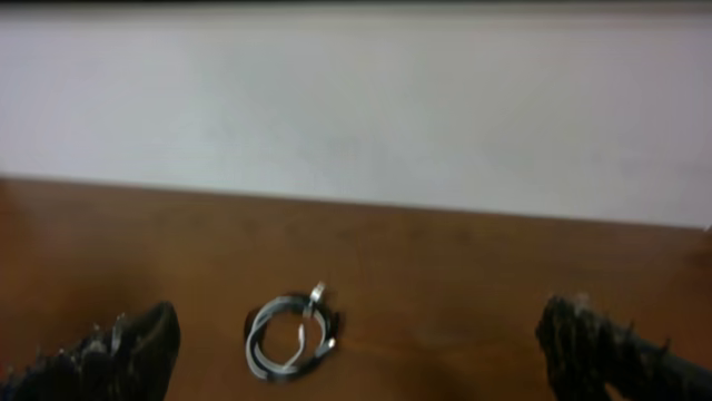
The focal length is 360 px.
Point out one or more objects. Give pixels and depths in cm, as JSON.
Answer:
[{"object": "pale wall", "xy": [356, 100], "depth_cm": 66.2}]

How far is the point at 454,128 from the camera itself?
0.662 meters

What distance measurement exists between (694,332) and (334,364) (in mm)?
497

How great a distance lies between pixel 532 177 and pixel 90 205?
0.946 metres

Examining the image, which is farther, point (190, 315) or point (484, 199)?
point (484, 199)

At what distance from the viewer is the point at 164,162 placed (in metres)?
0.805

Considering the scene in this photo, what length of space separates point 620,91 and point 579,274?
30.7 centimetres

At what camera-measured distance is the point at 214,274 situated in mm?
621

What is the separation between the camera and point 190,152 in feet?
2.553

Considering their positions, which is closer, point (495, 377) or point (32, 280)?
point (495, 377)

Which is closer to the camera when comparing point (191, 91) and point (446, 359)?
point (446, 359)

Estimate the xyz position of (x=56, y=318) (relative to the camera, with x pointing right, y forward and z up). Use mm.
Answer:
(-460, 554, -184)

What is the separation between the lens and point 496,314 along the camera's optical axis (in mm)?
532

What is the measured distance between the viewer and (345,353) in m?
0.489

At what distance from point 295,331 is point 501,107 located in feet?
1.649

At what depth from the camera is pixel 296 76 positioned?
0.655 meters

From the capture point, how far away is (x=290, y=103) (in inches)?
26.89

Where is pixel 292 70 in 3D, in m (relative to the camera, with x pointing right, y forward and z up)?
(-0.109, 0.650, 0.231)
